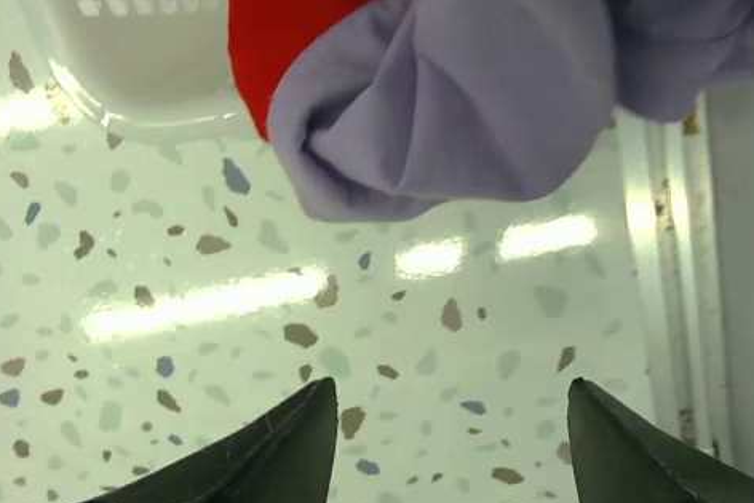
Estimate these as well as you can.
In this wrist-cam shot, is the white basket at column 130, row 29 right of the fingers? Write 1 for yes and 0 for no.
0
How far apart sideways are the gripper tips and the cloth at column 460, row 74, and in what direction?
right by 0.2 cm
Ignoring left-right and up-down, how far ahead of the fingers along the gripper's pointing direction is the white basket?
16.1 cm
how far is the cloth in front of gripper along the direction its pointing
6.9 cm
